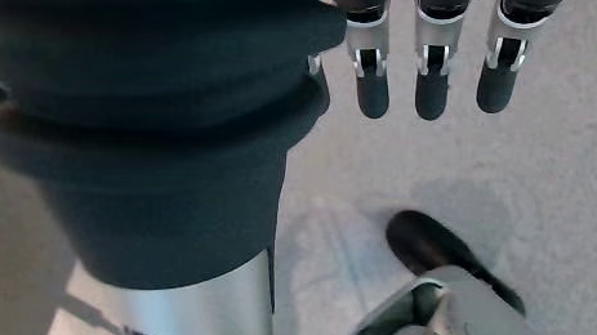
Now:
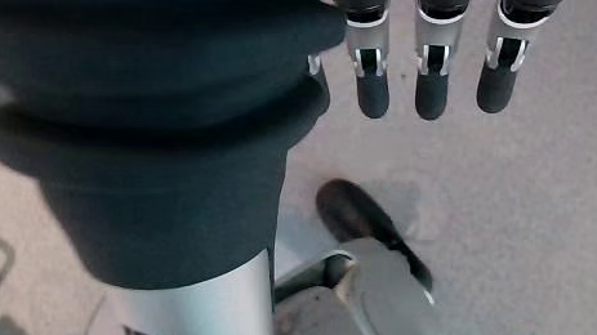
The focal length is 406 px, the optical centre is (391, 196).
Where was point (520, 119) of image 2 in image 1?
[587, 101]
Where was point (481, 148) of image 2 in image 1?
[550, 143]
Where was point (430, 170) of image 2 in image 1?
[497, 179]
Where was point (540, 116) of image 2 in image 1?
out of view
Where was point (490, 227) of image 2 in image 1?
[579, 228]
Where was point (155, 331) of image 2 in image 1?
on the gripper
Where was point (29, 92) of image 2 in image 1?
on the gripper
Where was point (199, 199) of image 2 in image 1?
on the gripper
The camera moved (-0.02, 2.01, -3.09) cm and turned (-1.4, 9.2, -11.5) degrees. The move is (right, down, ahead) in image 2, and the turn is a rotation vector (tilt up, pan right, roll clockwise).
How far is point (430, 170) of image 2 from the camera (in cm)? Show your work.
In image 1: (497, 179)
Lens distortion: small
With the camera's turn undone = (497, 179) rotated by (1.4, -9.2, 11.5) degrees = (432, 184)
Parallax in y = 184 − 170 = 14 px
Pixels from centre = 184 − 196 = -12 px
Depth = (focal length × move down − pixels from centre × move ahead) ÷ parallax = (406 × 2.01 − (-12) × (-3.09)) ÷ 14 = (816.06 − 37.08) ÷ 14 = 778.98 ÷ 14 = 55.6 cm
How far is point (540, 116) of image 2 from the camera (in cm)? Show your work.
In image 1: out of view, so can't triangulate
Estimated depth ≈ 57.0 cm
